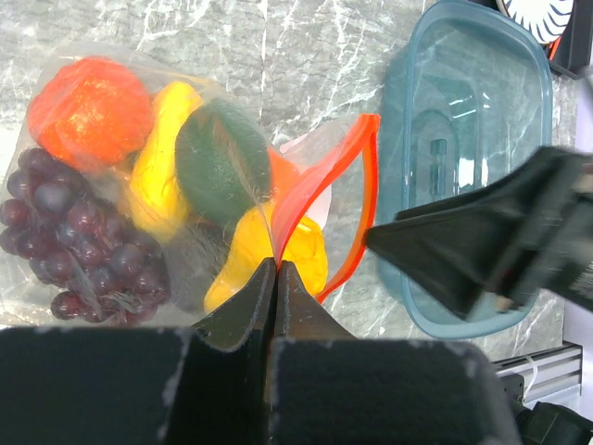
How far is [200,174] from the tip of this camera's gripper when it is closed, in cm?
11.1

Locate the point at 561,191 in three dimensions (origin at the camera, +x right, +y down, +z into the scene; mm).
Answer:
(126, -16, 169)

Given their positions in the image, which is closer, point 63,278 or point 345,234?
point 63,278

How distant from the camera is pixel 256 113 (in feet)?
1.180

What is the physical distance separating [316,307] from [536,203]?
142 millimetres

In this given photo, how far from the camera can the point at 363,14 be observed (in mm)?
415

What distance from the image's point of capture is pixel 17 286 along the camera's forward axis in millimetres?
271

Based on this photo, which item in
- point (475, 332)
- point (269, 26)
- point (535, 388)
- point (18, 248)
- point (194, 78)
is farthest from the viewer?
point (535, 388)

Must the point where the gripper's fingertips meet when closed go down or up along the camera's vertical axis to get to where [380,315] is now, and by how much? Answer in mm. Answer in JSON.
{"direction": "down", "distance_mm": 94}

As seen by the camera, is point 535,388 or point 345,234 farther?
point 535,388

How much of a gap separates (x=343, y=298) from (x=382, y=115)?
0.729 ft

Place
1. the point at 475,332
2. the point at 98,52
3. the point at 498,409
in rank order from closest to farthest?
the point at 498,409 → the point at 98,52 → the point at 475,332

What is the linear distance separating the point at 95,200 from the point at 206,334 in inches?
7.84

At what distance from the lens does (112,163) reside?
233mm

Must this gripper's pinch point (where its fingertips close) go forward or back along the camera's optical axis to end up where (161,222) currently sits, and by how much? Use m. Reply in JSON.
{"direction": "forward", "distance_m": 0.092}

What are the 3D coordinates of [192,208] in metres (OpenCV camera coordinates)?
(-0.068, -0.011, 0.238)

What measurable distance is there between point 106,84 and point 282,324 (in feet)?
0.719

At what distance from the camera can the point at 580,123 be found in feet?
2.124

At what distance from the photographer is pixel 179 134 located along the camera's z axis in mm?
230

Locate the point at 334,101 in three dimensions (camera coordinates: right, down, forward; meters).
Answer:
(0.043, -0.137, 0.402)

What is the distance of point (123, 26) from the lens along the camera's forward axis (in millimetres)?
303

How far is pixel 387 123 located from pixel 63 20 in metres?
0.335

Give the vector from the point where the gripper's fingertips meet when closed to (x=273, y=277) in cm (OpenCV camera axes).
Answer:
(-0.1, 0.0, -2.6)

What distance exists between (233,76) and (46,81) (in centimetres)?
15.4

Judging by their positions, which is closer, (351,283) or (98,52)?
(98,52)

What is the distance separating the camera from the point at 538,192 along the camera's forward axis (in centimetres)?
17.6

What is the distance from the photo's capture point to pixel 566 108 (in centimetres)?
62.2
